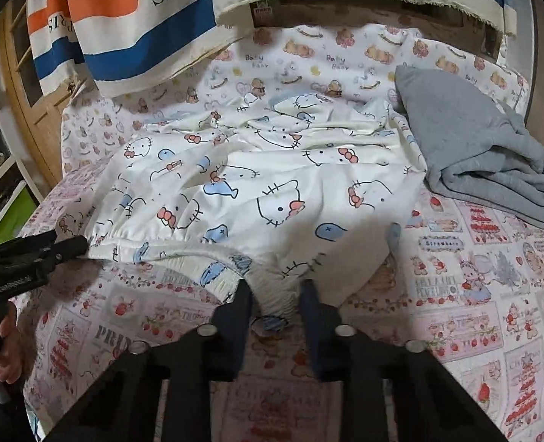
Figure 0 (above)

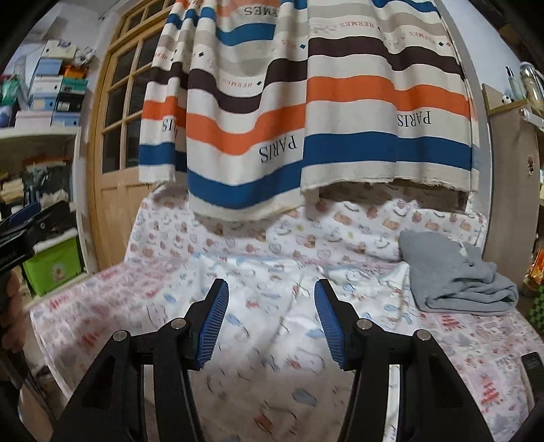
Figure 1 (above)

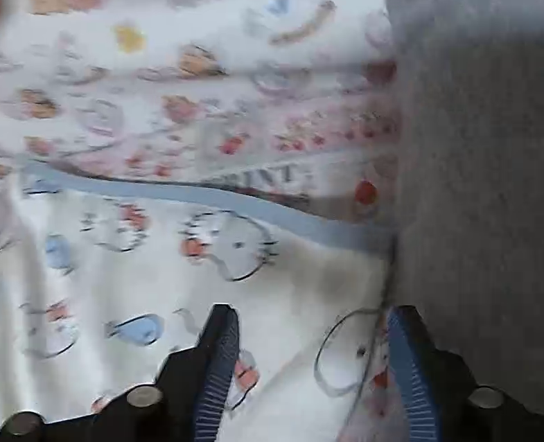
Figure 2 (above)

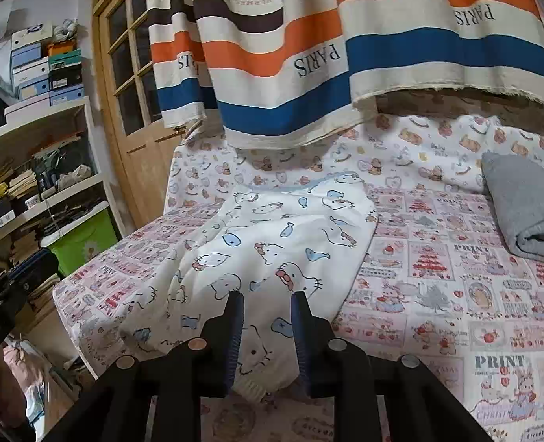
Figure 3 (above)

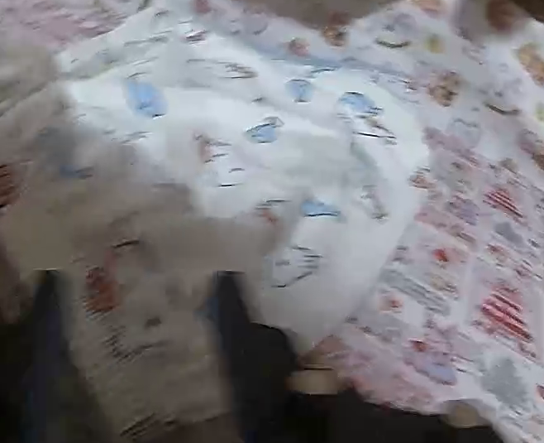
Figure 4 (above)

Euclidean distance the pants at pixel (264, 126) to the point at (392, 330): 15.3cm.
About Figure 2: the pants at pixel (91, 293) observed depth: 22.4cm.
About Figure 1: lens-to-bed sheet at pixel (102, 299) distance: 28.4cm.
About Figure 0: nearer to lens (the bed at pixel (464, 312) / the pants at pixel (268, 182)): The bed.
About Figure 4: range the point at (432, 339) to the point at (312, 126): 16.1cm.
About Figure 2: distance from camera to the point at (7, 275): 25.3cm.
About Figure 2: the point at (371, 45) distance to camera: 20.9cm.
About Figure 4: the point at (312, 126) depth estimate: 32.8cm.
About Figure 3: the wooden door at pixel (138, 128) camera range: 105.1cm.
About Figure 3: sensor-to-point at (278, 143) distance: 46.9cm.
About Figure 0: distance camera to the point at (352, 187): 17.9cm.
